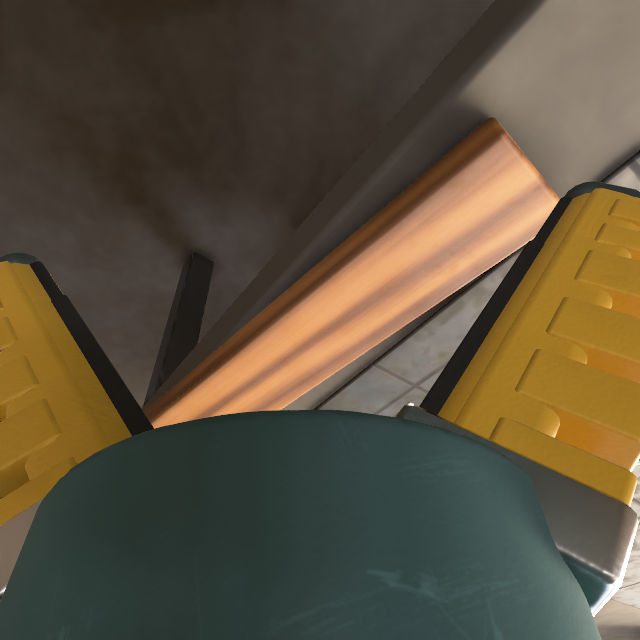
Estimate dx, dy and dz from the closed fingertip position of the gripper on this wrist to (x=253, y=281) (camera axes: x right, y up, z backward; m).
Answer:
(-0.067, 0.030, -0.413)

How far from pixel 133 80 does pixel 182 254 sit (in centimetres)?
46.8

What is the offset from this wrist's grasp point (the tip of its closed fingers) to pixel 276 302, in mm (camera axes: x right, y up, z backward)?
(-37, 6, -356)

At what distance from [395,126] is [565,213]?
0.337 m

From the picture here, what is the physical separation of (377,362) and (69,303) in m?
0.465

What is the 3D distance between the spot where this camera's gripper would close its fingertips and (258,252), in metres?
1.306

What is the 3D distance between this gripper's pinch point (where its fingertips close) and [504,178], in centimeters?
29.9

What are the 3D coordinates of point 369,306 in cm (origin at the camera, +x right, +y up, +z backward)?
(4.5, 1.2, -45.0)

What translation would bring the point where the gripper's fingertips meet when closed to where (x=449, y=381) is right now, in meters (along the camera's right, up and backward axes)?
(0.023, -0.020, 0.046)

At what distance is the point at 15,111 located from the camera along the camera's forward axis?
43.76 inches

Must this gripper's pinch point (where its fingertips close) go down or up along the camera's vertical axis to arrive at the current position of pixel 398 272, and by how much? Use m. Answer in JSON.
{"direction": "up", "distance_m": 0.030}

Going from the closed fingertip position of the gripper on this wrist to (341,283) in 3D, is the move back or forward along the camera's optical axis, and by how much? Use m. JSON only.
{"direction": "forward", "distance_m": 0.313}

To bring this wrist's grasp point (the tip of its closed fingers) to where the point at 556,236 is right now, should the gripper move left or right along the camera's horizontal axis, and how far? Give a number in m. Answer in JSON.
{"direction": "right", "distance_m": 0.048}

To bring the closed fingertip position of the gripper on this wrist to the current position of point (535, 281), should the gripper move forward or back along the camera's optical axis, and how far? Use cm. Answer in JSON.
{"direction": "back", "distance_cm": 3.6}

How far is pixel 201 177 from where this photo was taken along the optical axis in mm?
1235

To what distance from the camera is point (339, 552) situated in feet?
0.124

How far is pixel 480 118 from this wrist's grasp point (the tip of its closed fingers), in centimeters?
30.9

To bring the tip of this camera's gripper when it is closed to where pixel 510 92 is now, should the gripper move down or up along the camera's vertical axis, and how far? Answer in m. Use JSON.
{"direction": "up", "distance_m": 0.152}

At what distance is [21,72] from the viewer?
1055 mm

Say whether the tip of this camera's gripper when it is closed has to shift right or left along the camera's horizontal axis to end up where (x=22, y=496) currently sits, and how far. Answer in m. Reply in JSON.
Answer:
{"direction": "left", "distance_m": 0.034}
